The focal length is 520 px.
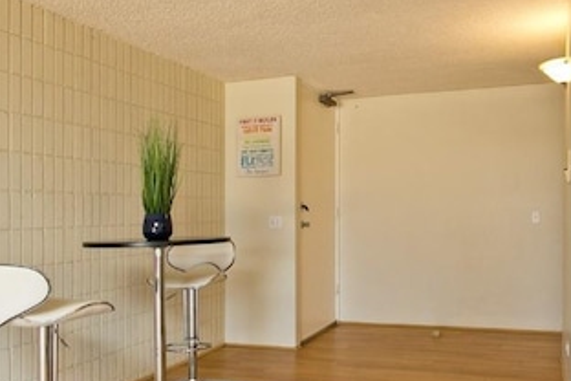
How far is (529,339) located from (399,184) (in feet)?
6.28

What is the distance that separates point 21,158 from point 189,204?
4.74 ft

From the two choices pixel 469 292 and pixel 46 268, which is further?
pixel 469 292

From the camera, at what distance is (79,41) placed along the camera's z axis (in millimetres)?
3495

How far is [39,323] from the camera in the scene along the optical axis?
7.61ft

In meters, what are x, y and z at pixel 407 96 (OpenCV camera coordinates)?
(1.24, -0.94, 5.19)

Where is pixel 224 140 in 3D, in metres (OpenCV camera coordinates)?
(-0.52, -0.44, 4.87)

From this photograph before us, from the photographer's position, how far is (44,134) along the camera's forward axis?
3244 millimetres

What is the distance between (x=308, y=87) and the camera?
16.3 ft

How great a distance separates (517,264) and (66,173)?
376cm

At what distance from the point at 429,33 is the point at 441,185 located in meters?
1.96

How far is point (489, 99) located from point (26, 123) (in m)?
3.77

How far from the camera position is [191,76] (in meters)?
4.47

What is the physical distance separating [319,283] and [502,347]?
1794 mm

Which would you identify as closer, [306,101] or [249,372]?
[249,372]

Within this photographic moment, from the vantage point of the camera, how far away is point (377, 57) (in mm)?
4004

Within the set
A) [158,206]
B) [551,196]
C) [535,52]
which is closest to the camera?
[158,206]

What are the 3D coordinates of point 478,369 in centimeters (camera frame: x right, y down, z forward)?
(142, 131, 362)

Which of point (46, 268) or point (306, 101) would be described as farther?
point (306, 101)

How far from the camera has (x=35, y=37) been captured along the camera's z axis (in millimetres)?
3232

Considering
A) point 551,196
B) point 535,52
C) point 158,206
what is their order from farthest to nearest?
point 551,196, point 535,52, point 158,206

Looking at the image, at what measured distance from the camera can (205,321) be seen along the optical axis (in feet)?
14.8

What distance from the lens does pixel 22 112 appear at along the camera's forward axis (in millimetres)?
3138
